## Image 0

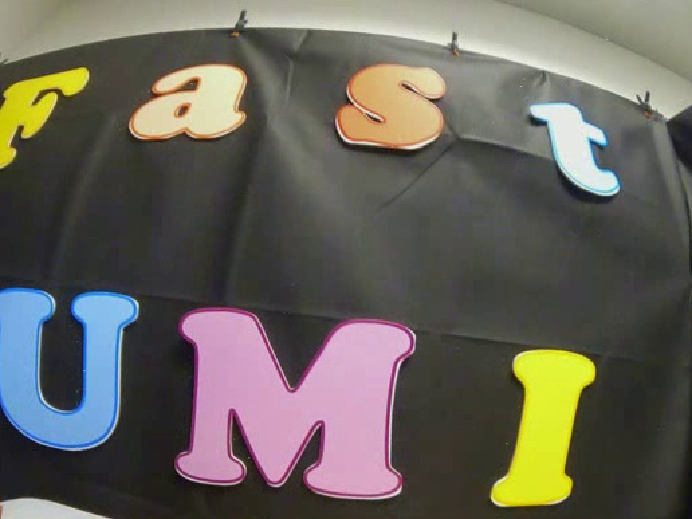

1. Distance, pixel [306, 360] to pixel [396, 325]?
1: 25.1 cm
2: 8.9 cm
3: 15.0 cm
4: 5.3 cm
3: 15.0 cm
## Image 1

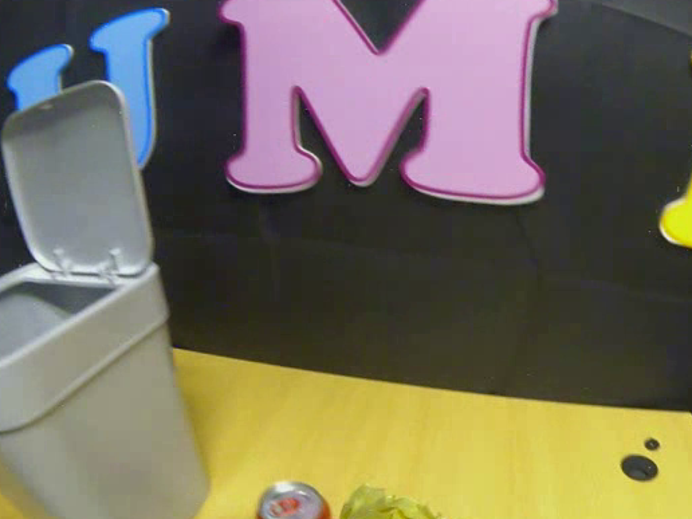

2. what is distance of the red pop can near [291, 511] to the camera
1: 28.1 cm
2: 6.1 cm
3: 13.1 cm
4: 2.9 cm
1: 28.1 cm
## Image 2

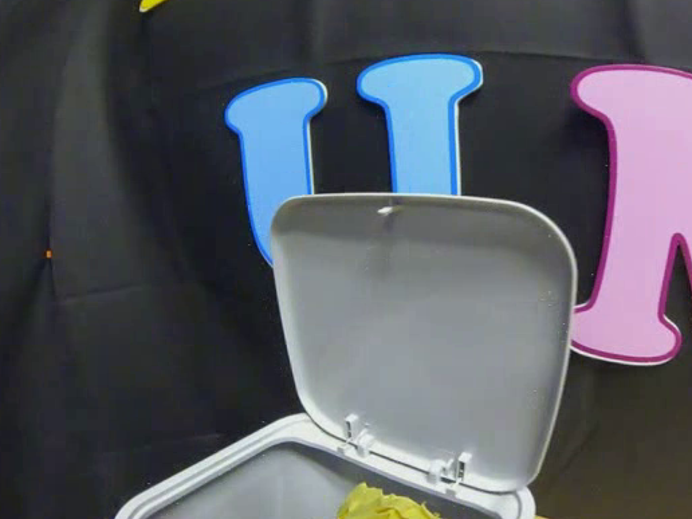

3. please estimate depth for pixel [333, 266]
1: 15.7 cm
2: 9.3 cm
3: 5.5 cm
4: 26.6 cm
4: 26.6 cm
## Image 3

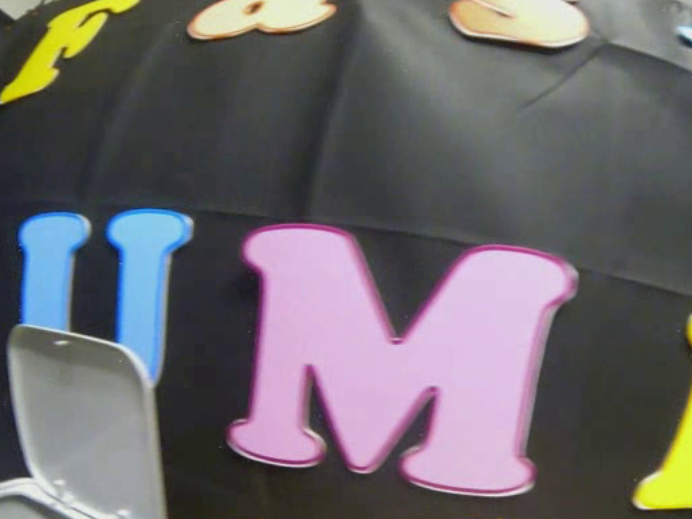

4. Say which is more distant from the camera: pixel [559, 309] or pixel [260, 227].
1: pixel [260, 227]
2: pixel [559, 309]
1: pixel [260, 227]
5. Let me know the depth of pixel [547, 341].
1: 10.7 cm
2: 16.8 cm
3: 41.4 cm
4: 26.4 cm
3: 41.4 cm
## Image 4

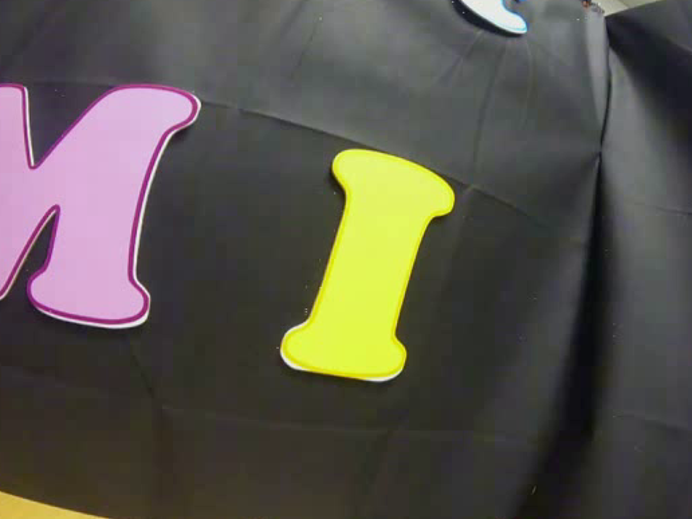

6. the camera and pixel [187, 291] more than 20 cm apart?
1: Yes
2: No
1: Yes
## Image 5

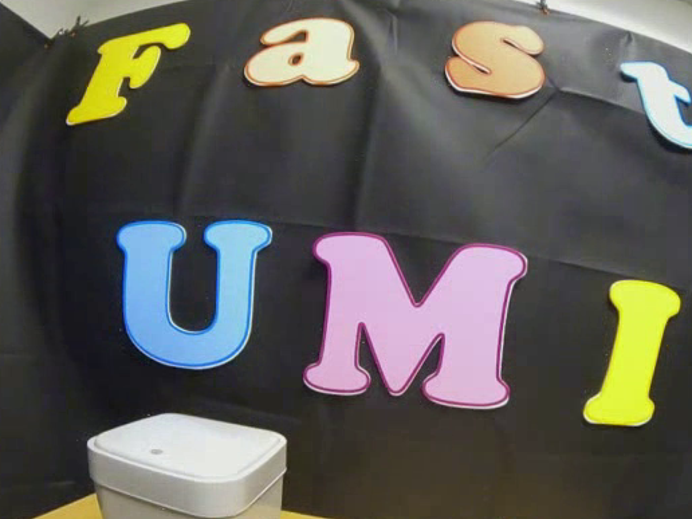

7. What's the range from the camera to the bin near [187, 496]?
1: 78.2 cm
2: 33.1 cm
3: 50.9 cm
2: 33.1 cm
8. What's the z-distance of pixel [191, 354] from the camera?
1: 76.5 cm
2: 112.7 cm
1: 76.5 cm
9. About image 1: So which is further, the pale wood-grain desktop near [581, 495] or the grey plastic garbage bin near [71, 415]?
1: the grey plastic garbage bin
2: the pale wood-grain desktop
2: the pale wood-grain desktop
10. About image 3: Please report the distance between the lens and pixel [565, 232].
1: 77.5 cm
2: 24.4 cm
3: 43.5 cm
3: 43.5 cm
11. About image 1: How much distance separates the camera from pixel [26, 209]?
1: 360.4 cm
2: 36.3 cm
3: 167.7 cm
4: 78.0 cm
2: 36.3 cm
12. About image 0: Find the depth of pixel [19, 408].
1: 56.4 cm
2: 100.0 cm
1: 56.4 cm
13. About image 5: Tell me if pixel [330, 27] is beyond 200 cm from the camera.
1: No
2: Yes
1: No
